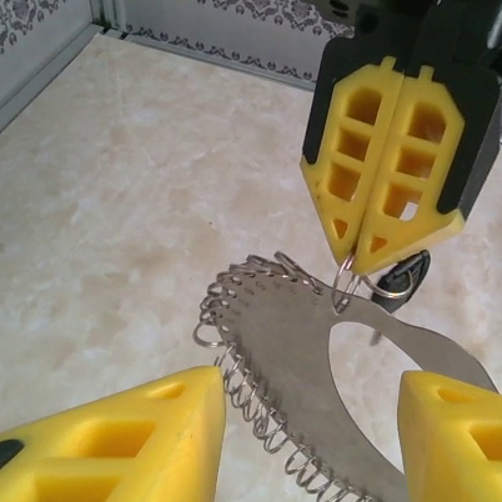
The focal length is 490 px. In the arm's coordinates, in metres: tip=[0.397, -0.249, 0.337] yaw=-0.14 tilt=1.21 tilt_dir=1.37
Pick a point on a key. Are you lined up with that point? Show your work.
Key: pixel (407, 280)
Where the gripper would land if it went straight down: below the picture
Gap right in the picture ≈ 0.042 m
Gap up in the picture ≈ 0.062 m
Picture right, in the arm's axes = (cos(yaw), sin(yaw)) = (cos(-0.14), sin(-0.14)) = (0.990, -0.140)
Picture up, in the arm's axes = (-sin(yaw), cos(yaw)) = (0.140, 0.990)
Move = gap right × picture right + gap up × picture up = 0.042 × (0.990, -0.140) + 0.062 × (0.140, 0.990) = (0.050, 0.055) m
Goal = tip + move = (0.397, -0.249) + (0.050, 0.055) = (0.447, -0.194) m
Length of the move = √(0.050² + 0.055²) = 0.074 m
Lined up (within 0.02 m)? 0.074 ≥ 0.02, so no
